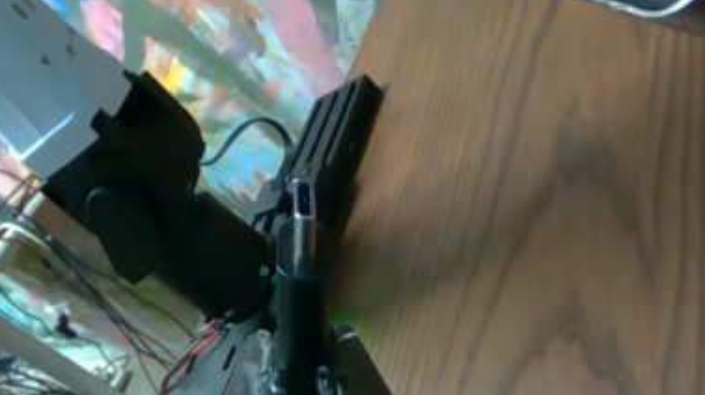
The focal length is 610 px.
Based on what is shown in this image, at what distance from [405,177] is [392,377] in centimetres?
14.2

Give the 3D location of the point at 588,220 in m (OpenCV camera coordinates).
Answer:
(0.102, 0.010, 0.278)

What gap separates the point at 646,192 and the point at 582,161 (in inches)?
1.62

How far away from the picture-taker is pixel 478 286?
29.7 centimetres

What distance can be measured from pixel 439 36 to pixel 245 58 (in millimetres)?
624

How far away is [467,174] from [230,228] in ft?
0.465

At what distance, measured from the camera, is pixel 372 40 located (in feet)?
1.965

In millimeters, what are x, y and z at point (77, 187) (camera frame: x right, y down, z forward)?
(-139, -5, 291)

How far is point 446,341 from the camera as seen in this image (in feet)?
0.947

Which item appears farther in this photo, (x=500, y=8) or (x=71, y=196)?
(x=500, y=8)

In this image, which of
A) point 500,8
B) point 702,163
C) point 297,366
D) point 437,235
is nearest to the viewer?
point 297,366

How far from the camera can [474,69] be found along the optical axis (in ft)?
1.394

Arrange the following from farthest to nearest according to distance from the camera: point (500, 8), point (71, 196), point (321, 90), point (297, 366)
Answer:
1. point (321, 90)
2. point (500, 8)
3. point (71, 196)
4. point (297, 366)

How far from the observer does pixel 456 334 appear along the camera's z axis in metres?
0.288

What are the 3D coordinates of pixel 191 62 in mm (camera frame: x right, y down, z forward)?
(-303, -254, 1098)

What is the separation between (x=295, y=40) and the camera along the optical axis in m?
0.991

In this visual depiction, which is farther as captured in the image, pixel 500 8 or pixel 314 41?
pixel 314 41

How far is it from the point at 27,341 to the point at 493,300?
4.890 feet

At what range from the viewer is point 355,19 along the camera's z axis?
0.925m

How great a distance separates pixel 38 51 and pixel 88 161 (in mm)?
58

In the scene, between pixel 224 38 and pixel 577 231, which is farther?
pixel 224 38

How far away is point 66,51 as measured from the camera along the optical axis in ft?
0.927

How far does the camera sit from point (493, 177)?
0.340m
